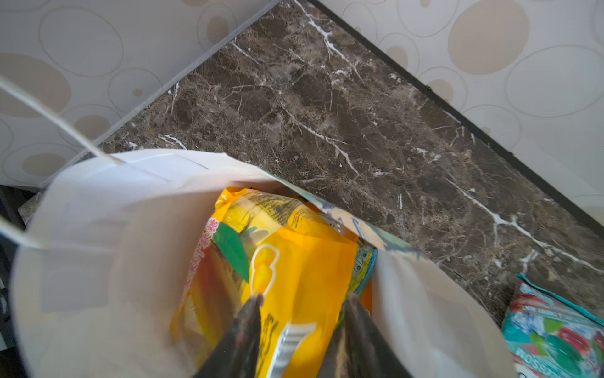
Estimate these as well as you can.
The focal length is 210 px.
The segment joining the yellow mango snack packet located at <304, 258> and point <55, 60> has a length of twenty inches.
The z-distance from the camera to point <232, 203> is seven inches.
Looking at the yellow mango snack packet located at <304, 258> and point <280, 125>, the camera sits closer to the yellow mango snack packet located at <304, 258>.
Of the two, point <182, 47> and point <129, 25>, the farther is point <182, 47>.
